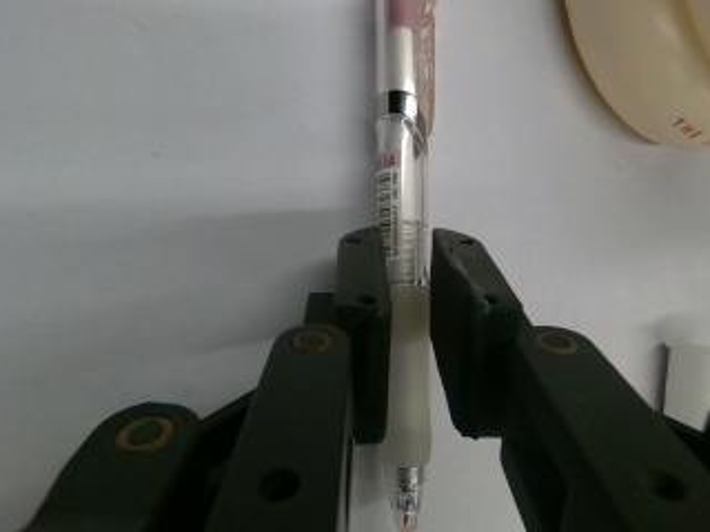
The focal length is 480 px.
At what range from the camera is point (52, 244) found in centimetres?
8.9

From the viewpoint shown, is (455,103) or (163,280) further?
(455,103)

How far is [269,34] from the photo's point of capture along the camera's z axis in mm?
109

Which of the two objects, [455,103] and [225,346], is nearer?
[225,346]

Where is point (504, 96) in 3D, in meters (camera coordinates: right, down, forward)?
(0.044, -0.050, 0.139)

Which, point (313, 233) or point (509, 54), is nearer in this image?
point (313, 233)

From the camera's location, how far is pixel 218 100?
10.3 centimetres

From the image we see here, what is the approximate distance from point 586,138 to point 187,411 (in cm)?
14.7

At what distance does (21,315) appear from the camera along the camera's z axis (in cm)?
8.6

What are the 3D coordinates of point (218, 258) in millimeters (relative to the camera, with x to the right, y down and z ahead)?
(-28, -2, 102)

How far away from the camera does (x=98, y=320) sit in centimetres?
9.2

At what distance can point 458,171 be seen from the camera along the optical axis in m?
0.130

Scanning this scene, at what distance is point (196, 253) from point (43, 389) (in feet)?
0.118

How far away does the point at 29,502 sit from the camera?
0.282 ft

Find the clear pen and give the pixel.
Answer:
[398,238]

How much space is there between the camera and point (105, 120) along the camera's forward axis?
0.093 metres

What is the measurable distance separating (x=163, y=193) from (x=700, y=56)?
0.141 m

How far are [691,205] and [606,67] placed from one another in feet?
0.247
